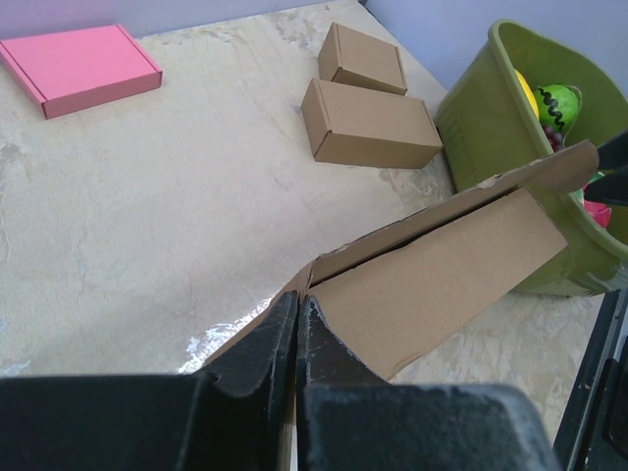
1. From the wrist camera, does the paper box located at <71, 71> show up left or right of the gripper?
Left, I think.
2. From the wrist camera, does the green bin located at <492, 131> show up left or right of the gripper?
Right, I think.
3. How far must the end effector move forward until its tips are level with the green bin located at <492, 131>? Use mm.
I'd say 350 millimeters.
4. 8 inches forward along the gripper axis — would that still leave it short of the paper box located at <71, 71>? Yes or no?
yes
